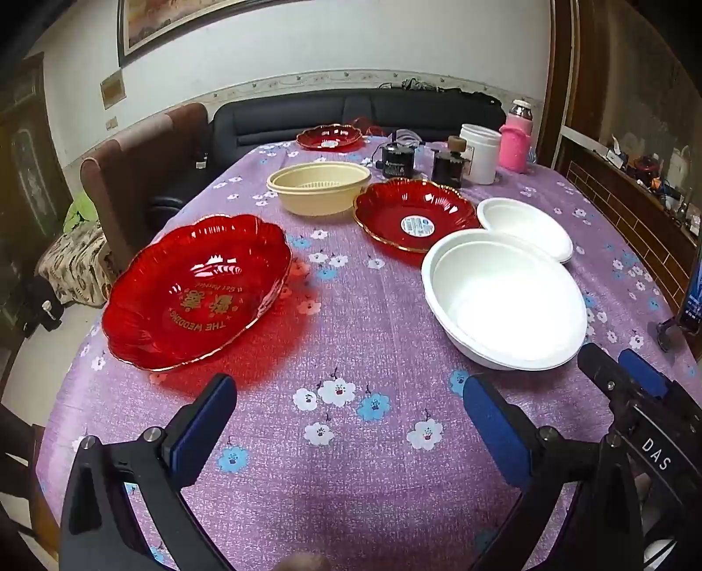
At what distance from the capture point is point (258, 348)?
0.244 meters

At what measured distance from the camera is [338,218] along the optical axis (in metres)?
0.428

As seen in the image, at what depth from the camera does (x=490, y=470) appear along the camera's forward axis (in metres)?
0.149

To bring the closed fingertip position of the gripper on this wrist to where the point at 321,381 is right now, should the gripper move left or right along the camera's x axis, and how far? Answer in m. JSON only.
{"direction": "left", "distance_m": 0.024}

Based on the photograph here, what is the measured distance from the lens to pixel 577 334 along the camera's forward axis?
6.74 inches

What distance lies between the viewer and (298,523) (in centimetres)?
12.9

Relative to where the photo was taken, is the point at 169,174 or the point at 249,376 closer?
the point at 249,376

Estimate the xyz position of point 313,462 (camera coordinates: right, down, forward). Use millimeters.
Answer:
(-26, 118, 165)

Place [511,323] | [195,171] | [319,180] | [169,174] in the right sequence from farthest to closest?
1. [195,171]
2. [169,174]
3. [319,180]
4. [511,323]

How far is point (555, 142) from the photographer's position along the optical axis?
1.094 metres

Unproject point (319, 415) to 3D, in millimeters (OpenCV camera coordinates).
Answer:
(-25, 93, 195)

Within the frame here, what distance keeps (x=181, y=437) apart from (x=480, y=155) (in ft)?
1.969

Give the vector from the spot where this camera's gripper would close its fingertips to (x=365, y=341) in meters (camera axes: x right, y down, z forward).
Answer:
(0.014, 0.007, 0.119)

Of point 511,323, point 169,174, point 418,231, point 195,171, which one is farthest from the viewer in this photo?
point 195,171

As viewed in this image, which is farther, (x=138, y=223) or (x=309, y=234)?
(x=138, y=223)

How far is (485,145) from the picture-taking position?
439mm

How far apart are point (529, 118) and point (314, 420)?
0.798 metres

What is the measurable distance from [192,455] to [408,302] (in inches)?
9.94

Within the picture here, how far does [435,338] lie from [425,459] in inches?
4.61

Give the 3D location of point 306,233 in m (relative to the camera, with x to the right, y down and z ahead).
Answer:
(-0.067, -0.094, 0.396)

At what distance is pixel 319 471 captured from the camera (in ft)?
0.526

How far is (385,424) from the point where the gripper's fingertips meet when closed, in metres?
0.089

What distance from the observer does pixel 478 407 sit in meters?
0.091

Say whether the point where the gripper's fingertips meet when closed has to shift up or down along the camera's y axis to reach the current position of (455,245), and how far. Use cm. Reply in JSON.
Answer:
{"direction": "up", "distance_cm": 8.6}

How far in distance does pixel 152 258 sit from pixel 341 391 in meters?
0.270

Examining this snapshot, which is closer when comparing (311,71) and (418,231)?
(418,231)

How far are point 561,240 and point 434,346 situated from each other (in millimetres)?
295
